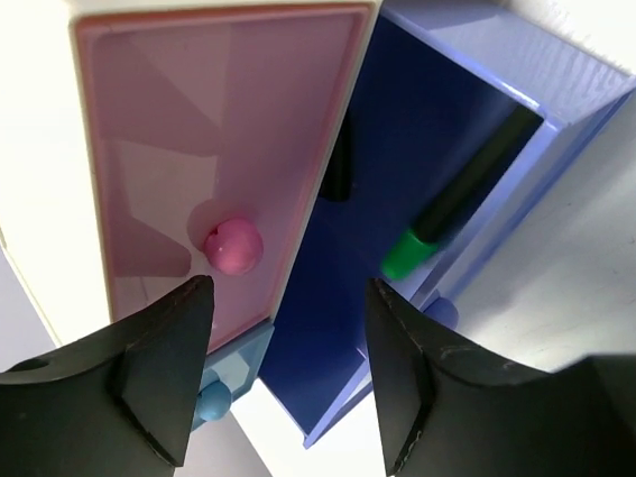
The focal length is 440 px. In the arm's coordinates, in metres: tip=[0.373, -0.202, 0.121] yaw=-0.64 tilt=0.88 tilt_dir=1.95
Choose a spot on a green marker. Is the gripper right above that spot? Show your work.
Green marker: at (459, 200)
Going straight down, the gripper lands at: (438, 209)
Offset right in the image ≈ 0.010 m
Offset up in the image ≈ 0.007 m
Image right, in the arm's axes = (cos(yaw), sin(yaw)) = (cos(-0.64), sin(-0.64)) = (0.802, -0.597)
Image up, in the arm's axes = (-sin(yaw), cos(yaw)) = (0.597, 0.802)
Move = offset right × image right + offset up × image up = 0.010 × (0.802, -0.597) + 0.007 × (0.597, 0.802) = (0.012, 0.000) m
New position = tip + move = (0.373, -0.202) + (0.012, 0.000) = (0.385, -0.202) m
Distance to move = √(0.012² + 0.000²) = 0.012 m
Lined up (within 0.02 m)? 0.012 < 0.02, so yes
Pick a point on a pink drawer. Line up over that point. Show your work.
Pink drawer: at (214, 104)
Going straight down, the gripper lands at: (438, 209)
Offset right in the image ≈ 0.007 m (measured parallel to the ground, though from here the point appears left of the landing spot)
Offset up in the image ≈ 0.064 m
Image right, in the arm's axes = (cos(yaw), sin(yaw)) = (cos(-0.64), sin(-0.64)) = (0.802, -0.597)
Image up, in the arm's axes = (-sin(yaw), cos(yaw)) = (0.597, 0.802)
Move = offset right × image right + offset up × image up = 0.007 × (0.802, -0.597) + 0.064 × (0.597, 0.802) = (0.044, 0.047) m
New position = tip + move = (0.373, -0.202) + (0.044, 0.047) = (0.417, -0.155) m
Distance to move = √(0.044² + 0.047²) = 0.064 m
Lined up before moving (within 0.02 m)? 0.064 ≥ 0.02, so no
